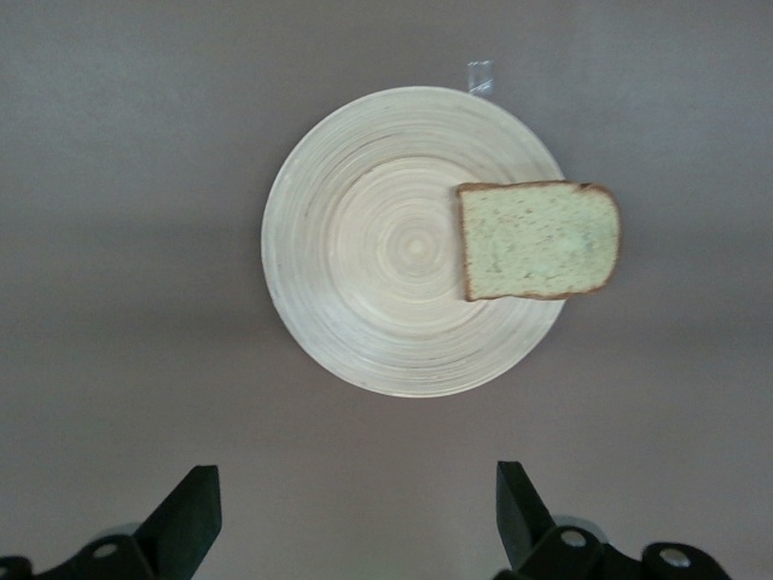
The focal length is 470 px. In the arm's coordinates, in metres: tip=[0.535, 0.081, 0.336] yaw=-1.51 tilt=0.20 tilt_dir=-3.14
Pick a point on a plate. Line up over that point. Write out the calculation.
Plate: pixel (364, 242)
Where the gripper would land: (383, 263)
Error right in the image ~ -0.019 m
Error up in the image ~ 0.022 m
Image right, in the arm's axes = (cos(yaw), sin(yaw)) = (cos(-1.51), sin(-1.51)) = (0.061, -0.998)
Image up, in the arm's axes = (-sin(yaw), cos(yaw)) = (0.998, 0.061)
Move = error right * image right + error up * image up = -0.019 * (0.061, -0.998) + 0.022 * (0.998, 0.061) = (0.021, 0.020) m
Goal = tip + move = (0.535, 0.081) + (0.021, 0.020) = (0.556, 0.101) m
Distance to move = sqrt(0.021**2 + 0.020**2) = 0.029 m
Lined up before moving (within 0.02 m)? 0.029 >= 0.02, so no
